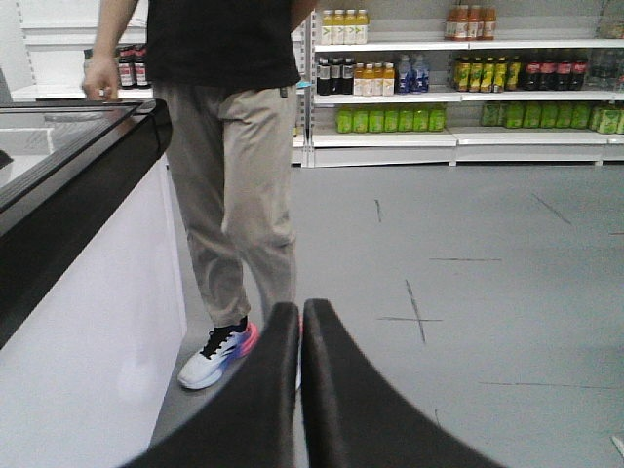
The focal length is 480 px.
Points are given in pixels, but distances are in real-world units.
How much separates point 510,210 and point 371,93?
1.09 metres

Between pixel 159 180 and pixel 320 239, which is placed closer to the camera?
pixel 159 180

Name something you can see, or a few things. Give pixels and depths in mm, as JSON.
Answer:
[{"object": "white chest freezer", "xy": [79, 293], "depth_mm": 580}]

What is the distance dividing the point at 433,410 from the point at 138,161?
39.14 inches

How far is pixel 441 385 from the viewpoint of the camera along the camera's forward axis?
1.35 meters

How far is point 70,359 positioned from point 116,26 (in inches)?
32.77

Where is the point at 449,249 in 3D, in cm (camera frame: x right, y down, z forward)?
(64.6, 15.0, 206.5)

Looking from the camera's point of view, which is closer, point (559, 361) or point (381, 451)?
point (381, 451)

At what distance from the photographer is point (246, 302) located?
1.37 m

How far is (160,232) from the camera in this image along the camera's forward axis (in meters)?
0.91

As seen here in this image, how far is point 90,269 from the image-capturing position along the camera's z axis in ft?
1.99

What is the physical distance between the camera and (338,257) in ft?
6.59

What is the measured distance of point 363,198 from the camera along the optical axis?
2583 millimetres

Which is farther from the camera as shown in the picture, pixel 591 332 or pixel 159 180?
pixel 591 332

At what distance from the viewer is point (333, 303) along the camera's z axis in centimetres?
171.5

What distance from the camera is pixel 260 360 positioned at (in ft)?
0.29

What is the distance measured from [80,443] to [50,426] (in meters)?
0.04

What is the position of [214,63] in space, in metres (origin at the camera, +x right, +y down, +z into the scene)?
(-0.167, -0.297, 0.952)
